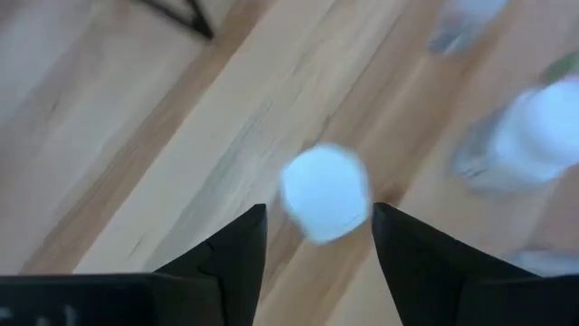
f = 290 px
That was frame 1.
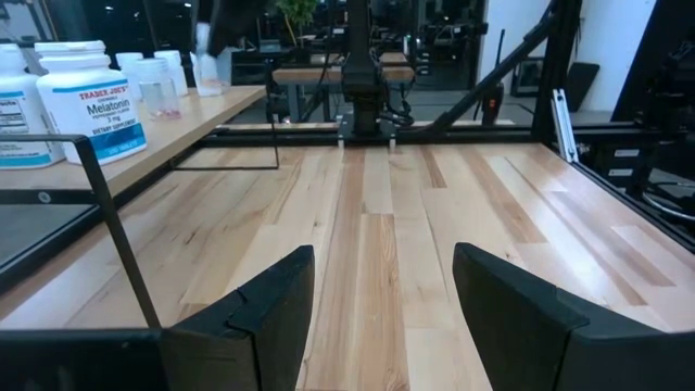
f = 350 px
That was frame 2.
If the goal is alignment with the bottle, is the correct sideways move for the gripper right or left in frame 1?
right

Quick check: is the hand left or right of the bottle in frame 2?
right

